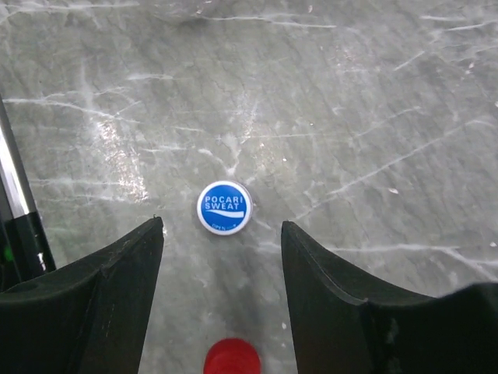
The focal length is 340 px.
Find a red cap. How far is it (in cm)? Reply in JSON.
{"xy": [233, 358], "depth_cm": 18.3}
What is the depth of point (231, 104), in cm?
19.7
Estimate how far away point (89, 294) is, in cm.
7.6
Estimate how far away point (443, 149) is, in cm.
19.0
